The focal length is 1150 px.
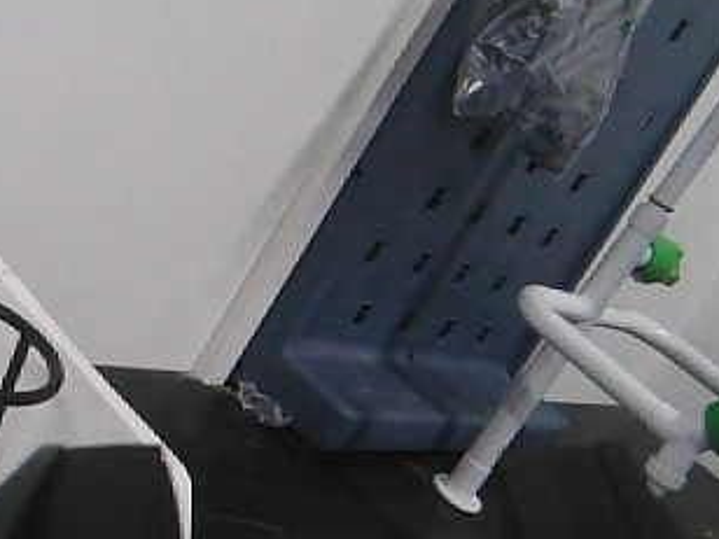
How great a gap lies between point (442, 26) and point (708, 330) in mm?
812

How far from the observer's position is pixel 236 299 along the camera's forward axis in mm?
851

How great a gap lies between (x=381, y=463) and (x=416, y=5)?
358 mm

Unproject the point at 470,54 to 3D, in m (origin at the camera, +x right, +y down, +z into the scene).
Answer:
(0.072, -0.141, 0.751)

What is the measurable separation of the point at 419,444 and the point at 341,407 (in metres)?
0.122

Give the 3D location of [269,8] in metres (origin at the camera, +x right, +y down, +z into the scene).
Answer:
(-0.057, -0.163, 0.706)

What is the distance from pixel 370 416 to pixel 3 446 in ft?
1.256

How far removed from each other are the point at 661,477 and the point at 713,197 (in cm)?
66.5

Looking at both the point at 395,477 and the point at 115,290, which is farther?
the point at 395,477

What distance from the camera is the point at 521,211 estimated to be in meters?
1.008

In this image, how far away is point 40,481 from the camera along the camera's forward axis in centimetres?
10.8

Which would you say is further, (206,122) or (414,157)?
(414,157)

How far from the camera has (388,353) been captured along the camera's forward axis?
0.989 metres

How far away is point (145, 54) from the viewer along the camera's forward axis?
0.659m

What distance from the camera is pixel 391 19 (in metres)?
0.792

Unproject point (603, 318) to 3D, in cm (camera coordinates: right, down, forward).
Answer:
(19.2, 3.9, 91.2)

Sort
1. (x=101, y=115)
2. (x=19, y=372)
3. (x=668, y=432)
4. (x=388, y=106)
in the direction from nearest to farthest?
(x=19, y=372), (x=101, y=115), (x=668, y=432), (x=388, y=106)

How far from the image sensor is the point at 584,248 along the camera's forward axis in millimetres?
1138

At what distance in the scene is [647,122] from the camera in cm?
107.0

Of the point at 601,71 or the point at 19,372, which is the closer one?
the point at 19,372

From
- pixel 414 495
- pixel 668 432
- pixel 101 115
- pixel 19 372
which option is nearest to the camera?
pixel 19 372

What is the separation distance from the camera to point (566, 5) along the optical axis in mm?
769

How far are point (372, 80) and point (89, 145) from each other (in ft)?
0.738
